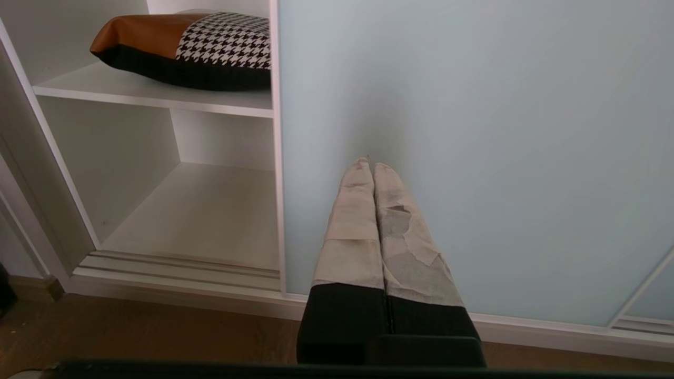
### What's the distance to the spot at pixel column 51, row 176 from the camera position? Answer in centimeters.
Somewhere near 77.2 cm.

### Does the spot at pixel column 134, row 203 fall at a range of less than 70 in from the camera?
Yes.

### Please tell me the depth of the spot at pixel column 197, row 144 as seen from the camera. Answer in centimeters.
Roughly 123.3 cm.

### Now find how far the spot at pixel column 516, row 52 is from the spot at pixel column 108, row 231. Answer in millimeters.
Around 1053 mm, point to point.

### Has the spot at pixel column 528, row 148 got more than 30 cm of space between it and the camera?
Yes.

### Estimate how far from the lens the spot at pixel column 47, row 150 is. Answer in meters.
Close to 0.753 m.

